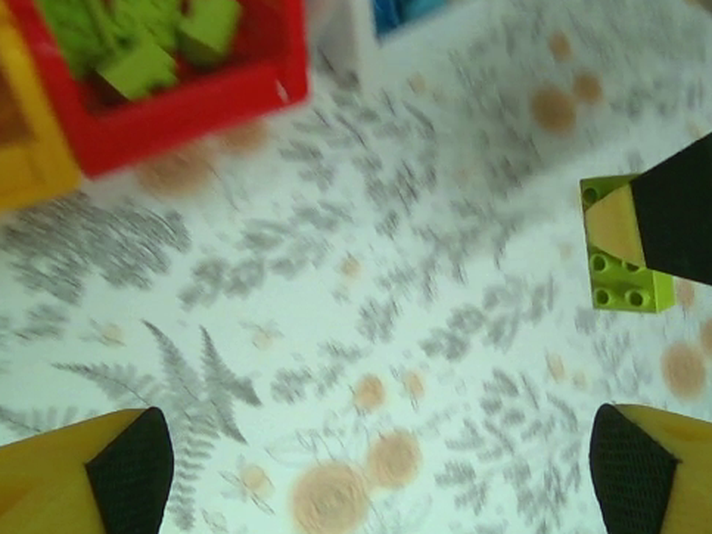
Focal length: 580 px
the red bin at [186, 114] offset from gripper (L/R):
90 mm left
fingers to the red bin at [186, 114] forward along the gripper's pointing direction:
201 mm
